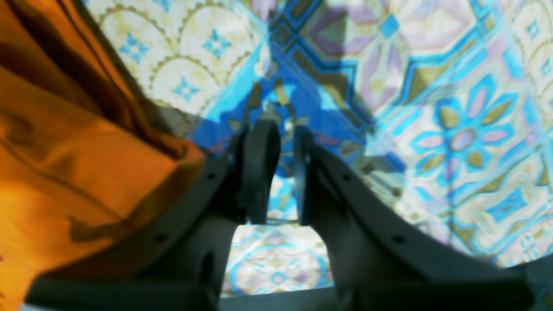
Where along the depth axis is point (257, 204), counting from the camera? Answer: 9.1 centimetres
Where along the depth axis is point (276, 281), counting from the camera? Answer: 21.6 centimetres
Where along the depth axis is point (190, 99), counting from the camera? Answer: 12.5 centimetres
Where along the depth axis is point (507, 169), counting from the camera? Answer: 16.8 centimetres
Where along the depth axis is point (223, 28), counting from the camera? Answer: 10.9 centimetres
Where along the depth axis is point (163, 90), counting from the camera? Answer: 12.1 centimetres
